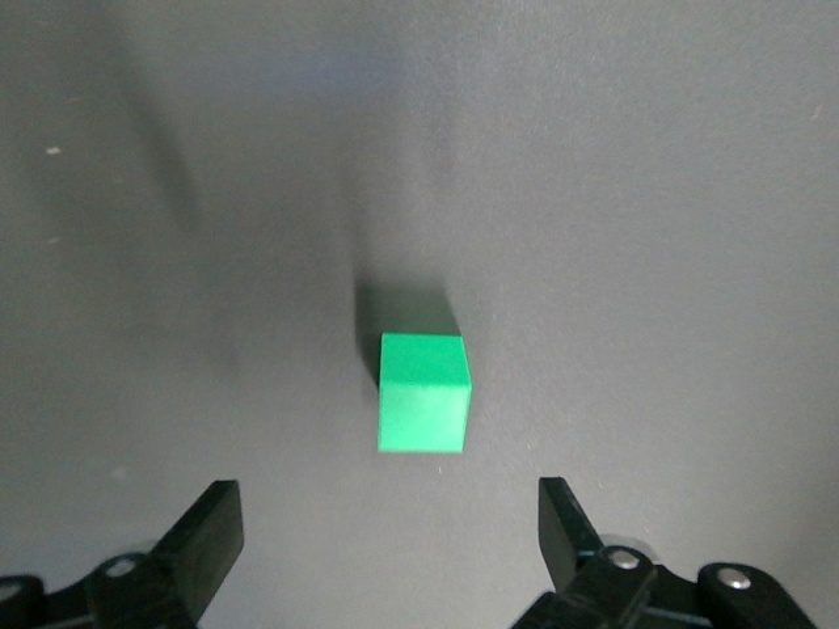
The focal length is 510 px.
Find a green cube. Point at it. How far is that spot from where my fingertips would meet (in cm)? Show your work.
Where the fingertips would meet: pixel (391, 512), depth ≈ 16.4 cm
Green cube: pixel (424, 376), depth ≈ 19.2 cm
Forward = object depth - fingertip depth = 19.2 - 16.4 = 2.8 cm
Right of the fingertips ≈ 1.1 cm
Down from the fingertips ≈ -4.1 cm
Total distance = √(forward² + right² + down²) = √(2.8² + 1.1² + (-4.1)²) = 5.1 cm
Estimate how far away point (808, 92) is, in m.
0.169
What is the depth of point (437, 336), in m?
0.215
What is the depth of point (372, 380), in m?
0.226
